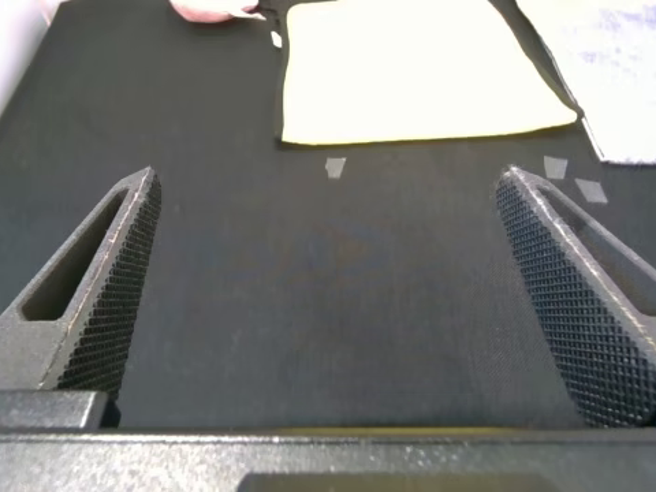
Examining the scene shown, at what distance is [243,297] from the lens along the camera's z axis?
1.115 feet

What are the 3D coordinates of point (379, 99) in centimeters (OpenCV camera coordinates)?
(5.6, -16.4, 50.0)

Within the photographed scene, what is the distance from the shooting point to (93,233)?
0.095 metres

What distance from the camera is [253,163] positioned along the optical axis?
44.3 centimetres

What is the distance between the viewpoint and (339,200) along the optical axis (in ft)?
1.360

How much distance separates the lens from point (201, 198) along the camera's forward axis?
407 millimetres

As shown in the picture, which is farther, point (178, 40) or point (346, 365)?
point (178, 40)

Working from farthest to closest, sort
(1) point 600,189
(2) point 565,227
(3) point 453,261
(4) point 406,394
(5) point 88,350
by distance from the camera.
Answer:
(1) point 600,189 > (3) point 453,261 > (4) point 406,394 > (2) point 565,227 > (5) point 88,350

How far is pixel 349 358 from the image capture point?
315 millimetres

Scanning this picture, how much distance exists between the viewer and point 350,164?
44.7 cm

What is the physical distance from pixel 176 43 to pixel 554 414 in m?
0.603

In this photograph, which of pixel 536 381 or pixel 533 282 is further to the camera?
pixel 536 381

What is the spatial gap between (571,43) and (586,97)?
0.343ft

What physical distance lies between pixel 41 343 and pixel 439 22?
631 mm

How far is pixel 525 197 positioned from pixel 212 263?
0.287m

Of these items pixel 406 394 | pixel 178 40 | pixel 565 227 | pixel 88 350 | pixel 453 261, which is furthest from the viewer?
pixel 178 40

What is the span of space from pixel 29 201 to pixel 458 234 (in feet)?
1.313

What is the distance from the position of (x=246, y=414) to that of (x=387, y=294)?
0.140 m

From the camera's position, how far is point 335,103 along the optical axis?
49.4 cm

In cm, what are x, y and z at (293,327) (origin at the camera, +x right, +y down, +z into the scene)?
(-2.6, 6.0, 32.7)

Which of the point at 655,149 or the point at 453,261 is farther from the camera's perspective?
the point at 655,149

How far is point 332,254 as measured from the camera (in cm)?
37.3

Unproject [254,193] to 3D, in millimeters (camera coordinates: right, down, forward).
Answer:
(-70, -50, 415)
